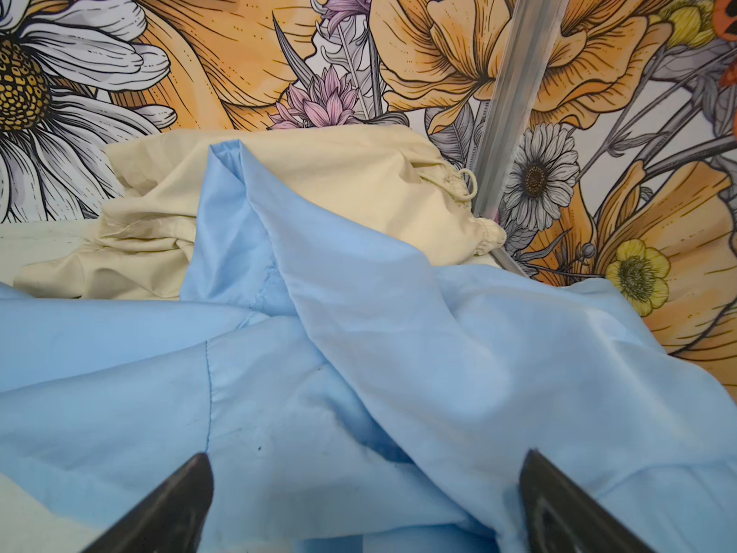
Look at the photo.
how far away is the spot at pixel x=294, y=98 from the camera in this shot
Approximately 14.9 inches.
Please tell me the depth of the spot at pixel x=707, y=174 as seen from the camera.
Approximately 9.4 inches.
Is the spot at pixel x=369, y=268 nearer to the camera than the spot at pixel x=138, y=148, or the other way round?
The spot at pixel x=369, y=268.
Does the spot at pixel x=32, y=85 fall at a range of less than 20 inches from the camera? Answer yes or no.
Yes.
Check whether the distance from the camera to the spot at pixel x=450, y=39 exceeds 26 inches. Answer yes or no.
No.
Depth of the spot at pixel x=132, y=233 from the viewer?
Approximately 11.0 inches.
